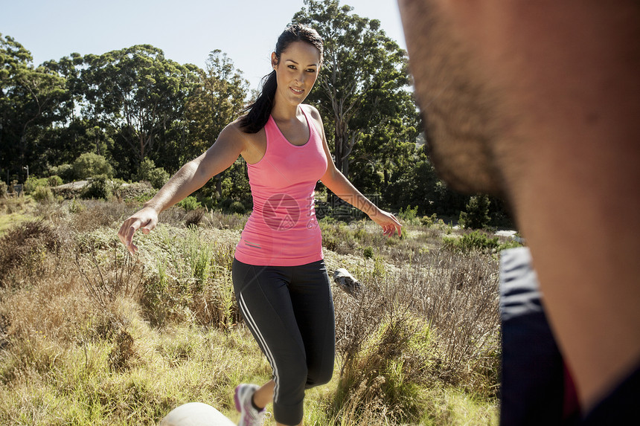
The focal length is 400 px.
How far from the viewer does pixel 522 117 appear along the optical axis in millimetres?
323

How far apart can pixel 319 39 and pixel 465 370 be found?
2.62 meters

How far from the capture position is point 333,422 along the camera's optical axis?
2.51 metres

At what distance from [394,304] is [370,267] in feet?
10.9

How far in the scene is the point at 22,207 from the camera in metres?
13.5

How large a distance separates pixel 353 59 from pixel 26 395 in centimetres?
2424

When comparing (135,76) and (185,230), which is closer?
(185,230)

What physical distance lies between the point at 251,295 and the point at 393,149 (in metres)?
23.6

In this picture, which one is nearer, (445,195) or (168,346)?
(168,346)

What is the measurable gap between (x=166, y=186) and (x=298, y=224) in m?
0.77

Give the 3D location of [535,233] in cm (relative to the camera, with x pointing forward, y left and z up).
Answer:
(33, -18, -2)

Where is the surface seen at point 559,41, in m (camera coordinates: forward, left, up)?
(0.30, -0.18, 0.13)

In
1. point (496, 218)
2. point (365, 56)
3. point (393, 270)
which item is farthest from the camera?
point (365, 56)

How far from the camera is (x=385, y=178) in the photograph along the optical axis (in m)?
26.2

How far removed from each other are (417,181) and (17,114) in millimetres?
30321

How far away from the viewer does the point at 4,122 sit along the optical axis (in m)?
30.1

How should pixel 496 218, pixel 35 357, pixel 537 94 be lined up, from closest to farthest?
pixel 537 94 → pixel 35 357 → pixel 496 218

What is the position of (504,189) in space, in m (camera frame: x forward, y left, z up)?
(0.37, -0.17, 0.02)

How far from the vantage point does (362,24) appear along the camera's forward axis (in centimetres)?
2356

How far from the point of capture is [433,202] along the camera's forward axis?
2164 cm

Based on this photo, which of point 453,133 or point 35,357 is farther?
point 35,357

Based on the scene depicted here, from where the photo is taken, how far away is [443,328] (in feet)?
11.2

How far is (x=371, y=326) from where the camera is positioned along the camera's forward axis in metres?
3.33
